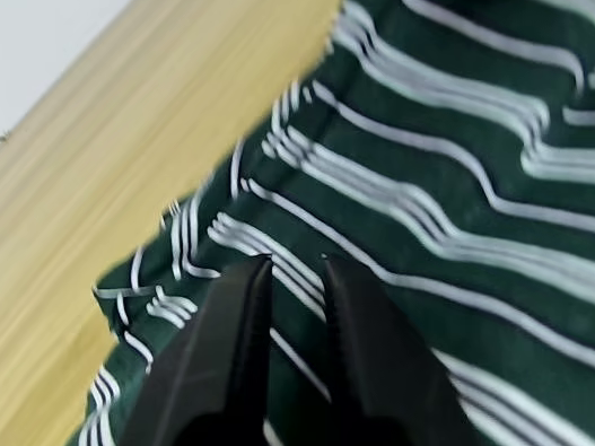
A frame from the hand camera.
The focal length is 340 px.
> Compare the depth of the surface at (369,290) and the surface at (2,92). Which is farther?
The surface at (2,92) is the farther one.
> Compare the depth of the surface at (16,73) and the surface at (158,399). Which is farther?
The surface at (16,73) is the farther one.
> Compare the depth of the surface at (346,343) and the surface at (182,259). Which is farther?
The surface at (182,259) is the farther one.
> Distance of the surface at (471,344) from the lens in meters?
Approximately 0.091 metres.
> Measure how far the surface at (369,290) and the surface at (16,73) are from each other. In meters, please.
roughly 0.680 metres
